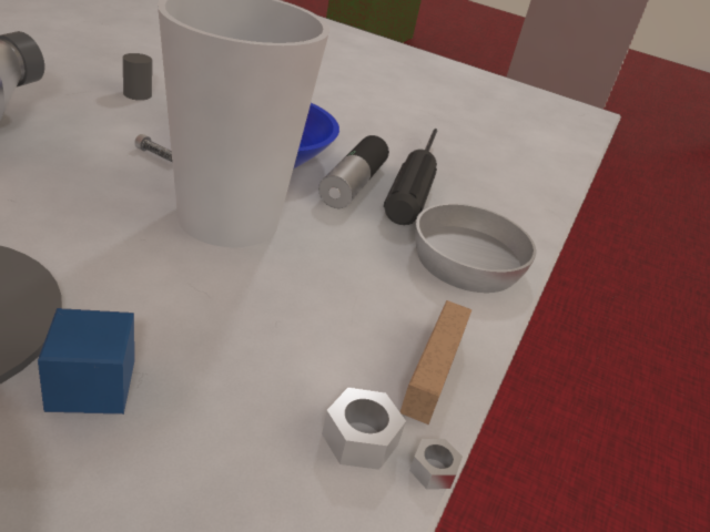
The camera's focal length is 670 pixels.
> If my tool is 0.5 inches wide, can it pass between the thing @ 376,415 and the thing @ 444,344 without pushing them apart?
no
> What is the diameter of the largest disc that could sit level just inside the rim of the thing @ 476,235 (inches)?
2.5 inches
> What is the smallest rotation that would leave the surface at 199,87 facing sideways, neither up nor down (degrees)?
6 degrees
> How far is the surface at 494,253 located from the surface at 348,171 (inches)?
3.8 inches
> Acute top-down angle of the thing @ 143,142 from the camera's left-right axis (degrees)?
31 degrees
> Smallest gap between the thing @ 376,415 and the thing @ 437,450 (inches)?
0.3 inches
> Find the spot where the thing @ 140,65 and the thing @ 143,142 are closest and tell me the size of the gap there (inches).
2.7 inches
